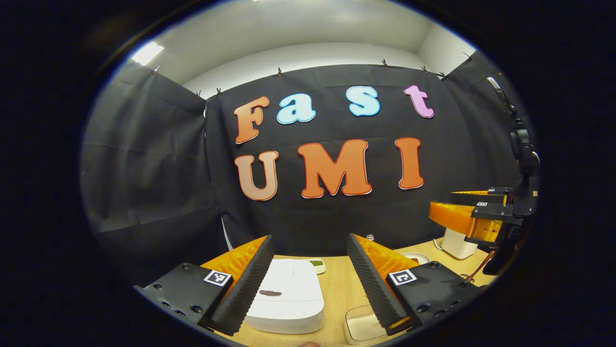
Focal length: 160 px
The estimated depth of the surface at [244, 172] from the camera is 92 centimeters.
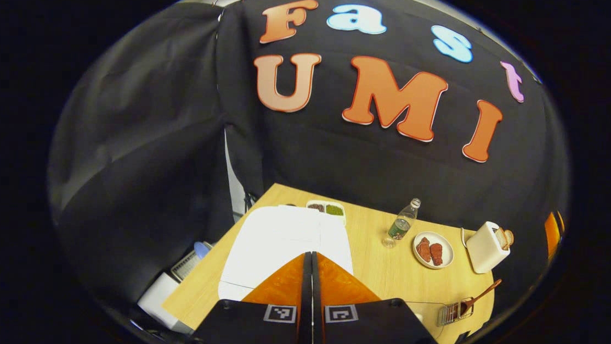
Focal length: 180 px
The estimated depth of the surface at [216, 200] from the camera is 104 centimeters.
